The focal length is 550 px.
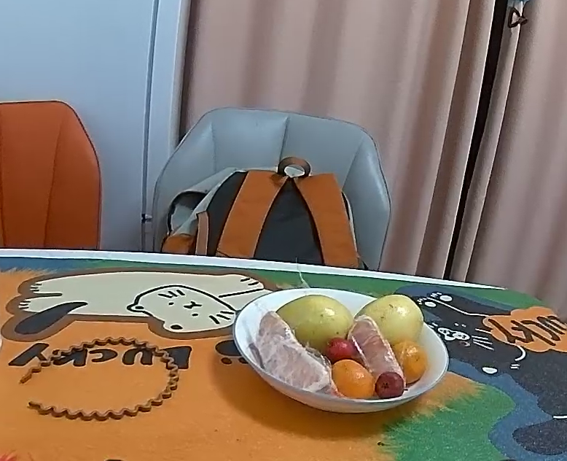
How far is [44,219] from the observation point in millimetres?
1161

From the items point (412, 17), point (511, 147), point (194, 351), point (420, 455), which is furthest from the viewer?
point (511, 147)

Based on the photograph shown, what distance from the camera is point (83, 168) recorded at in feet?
3.802

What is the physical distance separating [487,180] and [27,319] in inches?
64.79

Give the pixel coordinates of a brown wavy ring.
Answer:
[101,382]

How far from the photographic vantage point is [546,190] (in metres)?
1.871

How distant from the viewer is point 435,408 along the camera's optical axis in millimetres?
476

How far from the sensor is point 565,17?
1.646 m

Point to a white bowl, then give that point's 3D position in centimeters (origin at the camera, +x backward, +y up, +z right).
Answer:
(433, 360), at (-50.0, -12.3, 14.5)

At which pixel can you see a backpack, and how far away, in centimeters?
[276,218], 100.7 centimeters

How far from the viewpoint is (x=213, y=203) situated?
1029 mm

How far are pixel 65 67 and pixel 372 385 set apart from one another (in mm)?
1093

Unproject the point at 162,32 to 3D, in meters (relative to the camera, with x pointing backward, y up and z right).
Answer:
(-1.207, 0.476, -0.284)

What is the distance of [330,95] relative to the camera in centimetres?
173.7

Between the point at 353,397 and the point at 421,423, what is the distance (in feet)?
0.245

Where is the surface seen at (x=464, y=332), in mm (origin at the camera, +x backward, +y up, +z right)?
(-629, -121, 222)

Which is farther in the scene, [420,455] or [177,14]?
[177,14]

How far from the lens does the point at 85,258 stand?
71.7 cm

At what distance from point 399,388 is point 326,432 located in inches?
2.94

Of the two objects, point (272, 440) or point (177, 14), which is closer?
point (272, 440)
